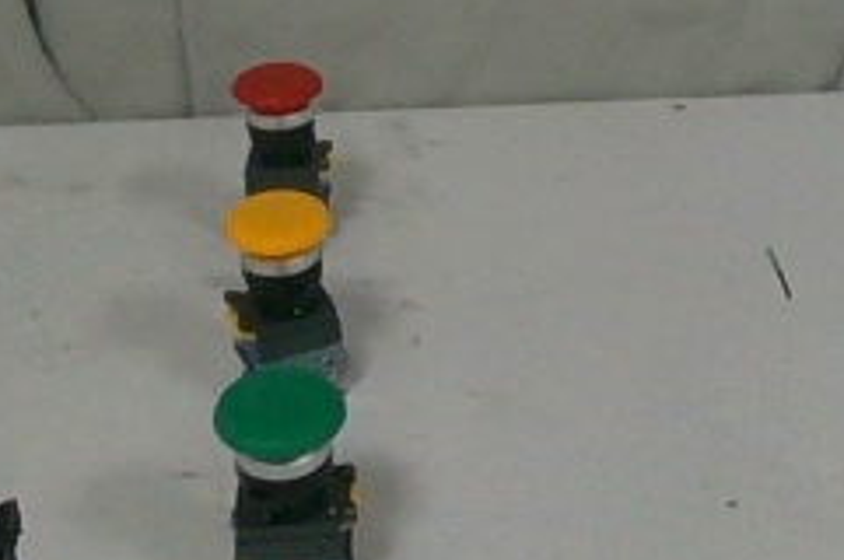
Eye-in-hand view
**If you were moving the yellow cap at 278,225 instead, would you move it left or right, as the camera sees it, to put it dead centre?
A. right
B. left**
A

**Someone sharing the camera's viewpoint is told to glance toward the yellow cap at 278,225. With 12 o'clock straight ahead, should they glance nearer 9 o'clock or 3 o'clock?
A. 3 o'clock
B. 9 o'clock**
B

